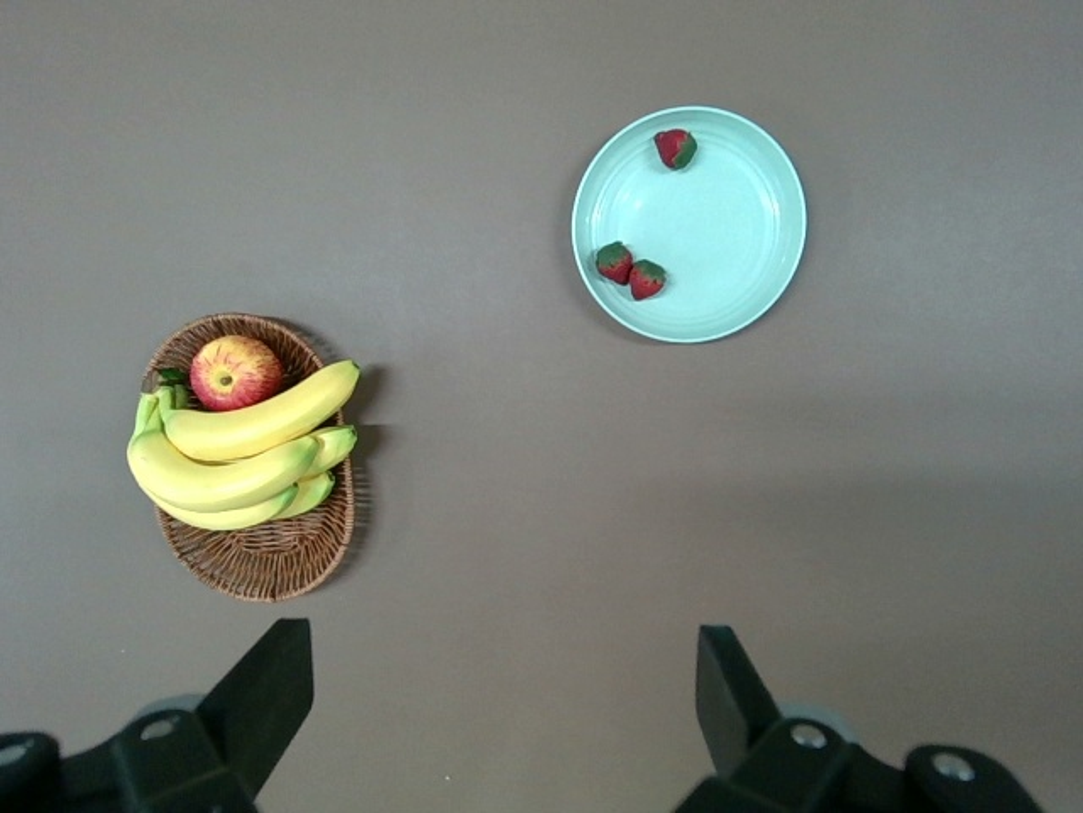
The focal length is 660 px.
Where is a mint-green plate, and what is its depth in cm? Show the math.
Pixel: (723, 221)
Endpoints: (572, 224), (806, 224)
Apparent size = 806 - 572 = 234 px
Actual size: about 19.8 cm
Depth = focal length * actual size / apparent size = 660 * 19.8 / 234 = 55.8 cm
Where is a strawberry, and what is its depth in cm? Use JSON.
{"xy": [674, 144], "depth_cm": 54.9}
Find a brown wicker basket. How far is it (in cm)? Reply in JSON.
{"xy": [276, 559], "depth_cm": 65.2}
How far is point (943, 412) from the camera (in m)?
0.583
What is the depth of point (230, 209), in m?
0.624
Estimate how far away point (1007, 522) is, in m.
0.589
